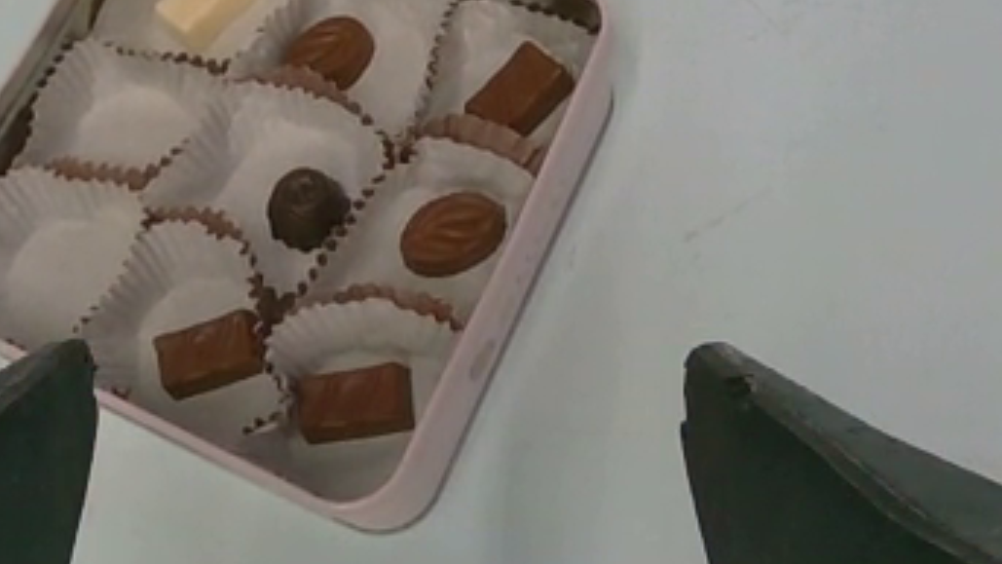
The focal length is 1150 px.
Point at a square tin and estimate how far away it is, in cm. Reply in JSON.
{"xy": [439, 477], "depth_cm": 34.9}
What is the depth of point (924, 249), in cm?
35.8
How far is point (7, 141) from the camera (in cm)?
38.6
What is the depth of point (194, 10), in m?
0.41
